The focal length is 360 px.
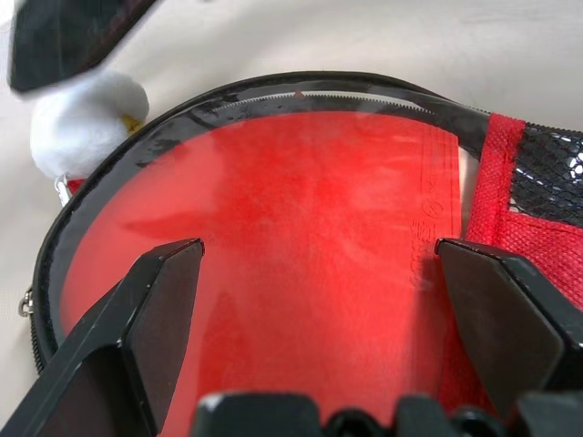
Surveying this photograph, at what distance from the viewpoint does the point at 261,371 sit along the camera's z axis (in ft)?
0.32

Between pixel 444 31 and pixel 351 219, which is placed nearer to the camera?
pixel 351 219

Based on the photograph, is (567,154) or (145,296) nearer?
(145,296)

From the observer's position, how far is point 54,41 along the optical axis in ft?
0.35

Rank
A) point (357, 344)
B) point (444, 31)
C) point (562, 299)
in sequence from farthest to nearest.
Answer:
point (444, 31) > point (357, 344) > point (562, 299)

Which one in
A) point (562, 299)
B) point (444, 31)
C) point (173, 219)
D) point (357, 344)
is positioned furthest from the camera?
point (444, 31)

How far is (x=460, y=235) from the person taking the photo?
0.11m

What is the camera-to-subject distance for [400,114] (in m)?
0.14

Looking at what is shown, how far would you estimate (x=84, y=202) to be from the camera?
0.15 metres

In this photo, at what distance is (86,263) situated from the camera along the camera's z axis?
0.13 metres

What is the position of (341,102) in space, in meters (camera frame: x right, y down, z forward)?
(0.021, -0.051, 0.154)

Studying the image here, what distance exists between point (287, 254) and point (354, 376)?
0.04 metres

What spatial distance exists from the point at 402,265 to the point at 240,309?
50 mm

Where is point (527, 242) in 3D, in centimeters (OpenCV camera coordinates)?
(6.8, 0.6, 10.3)

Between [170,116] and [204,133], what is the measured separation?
0.02 meters

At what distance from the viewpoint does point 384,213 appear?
120mm

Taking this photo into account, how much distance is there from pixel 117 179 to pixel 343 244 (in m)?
0.10

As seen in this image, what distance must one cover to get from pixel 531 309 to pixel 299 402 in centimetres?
4.5

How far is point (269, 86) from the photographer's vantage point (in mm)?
165

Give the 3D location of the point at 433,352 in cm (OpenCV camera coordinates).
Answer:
(3.6, 3.4, 9.1)

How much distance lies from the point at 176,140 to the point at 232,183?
0.135 feet

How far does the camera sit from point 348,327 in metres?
0.10

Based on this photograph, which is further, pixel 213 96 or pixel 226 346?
pixel 213 96
